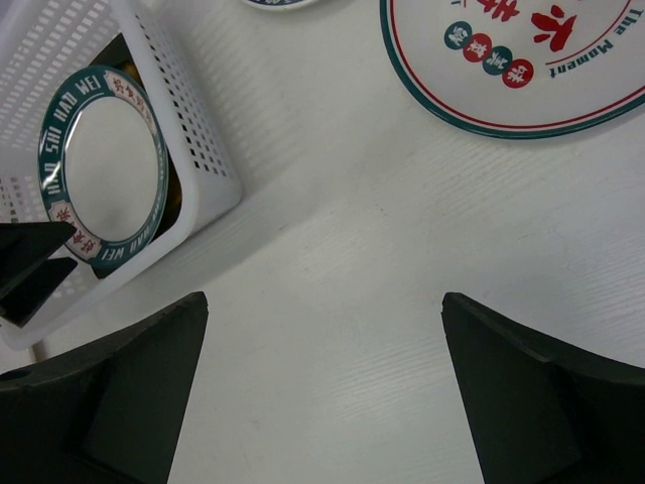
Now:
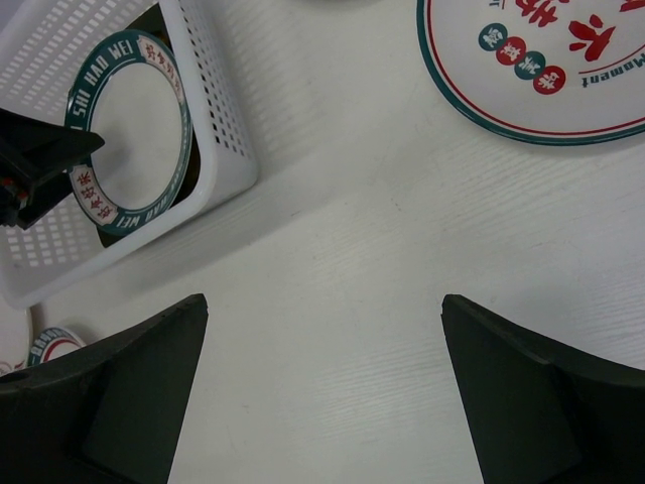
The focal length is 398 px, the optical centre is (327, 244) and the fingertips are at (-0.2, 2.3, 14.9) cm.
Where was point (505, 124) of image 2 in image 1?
[478, 121]
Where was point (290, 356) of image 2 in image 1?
[294, 368]
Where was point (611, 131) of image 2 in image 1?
[584, 119]
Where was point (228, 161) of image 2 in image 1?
[209, 184]
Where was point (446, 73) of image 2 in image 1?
[416, 75]
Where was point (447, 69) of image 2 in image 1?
[416, 71]
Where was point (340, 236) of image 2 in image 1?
[329, 245]
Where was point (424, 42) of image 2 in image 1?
[390, 46]
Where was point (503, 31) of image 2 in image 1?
[467, 29]
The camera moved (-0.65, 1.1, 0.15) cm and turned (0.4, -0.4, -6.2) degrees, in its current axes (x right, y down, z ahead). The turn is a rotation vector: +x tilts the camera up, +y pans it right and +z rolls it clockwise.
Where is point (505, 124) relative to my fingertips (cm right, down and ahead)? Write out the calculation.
In image 1: (478, 121)
Lens distortion: small
With the camera's turn undone = (478, 121) rotated by (-0.4, 0.4, 6.2) degrees = (493, 141)
Shift in y = 141 - 124 = 17 px
Pixels from centre = 141 - 244 = -103 px
Depth = (focal length · move down - pixels from centre · move ahead) / shift = (398 · 1.1 - (-103) · 0.15) / 17 = (437.8 - (-15.45)) / 17 = 453.25 / 17 = 26.7 cm
Right of the camera = (x - centre x) · depth / focal length = (505 - 327) · 26.7 / 398 = 11.9 cm
Down from the camera = (y - centre y) · depth / focal length = (124 - 244) · 26.7 / 398 = -8.1 cm
Offset = (right, down, depth) - fingertips = (11.9, -8.1, 26.7) - (-0.2, 2.3, 14.9) = (12.1, -10.4, 11.8) cm
If I closed now, would that point be between the fingertips? no
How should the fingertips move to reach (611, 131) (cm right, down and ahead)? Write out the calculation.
In image 1: (584, 119)
Lens distortion: small
With the camera's turn undone = (584, 119) rotated by (-0.4, 0.4, 6.2) degrees = (599, 150)
Shift in y = 150 - 131 = 19 px
Pixels from centre = 150 - 244 = -94 px
Depth = (focal length · move down - pixels from centre · move ahead) / shift = (398 · 1.1 - (-94) · 0.15) / 19 = (437.8 - (-14.1)) / 19 = 451.9 / 19 = 23.8 cm
Right of the camera ≈ 17.2 cm
Down from the camera ≈ -6.9 cm
Offset = (right, down, depth) - fingertips = (17.2, -6.9, 23.8) - (-0.2, 2.3, 14.9) = (17.4, -9.2, 8.9) cm
If I closed now, would that point be between the fingertips? no
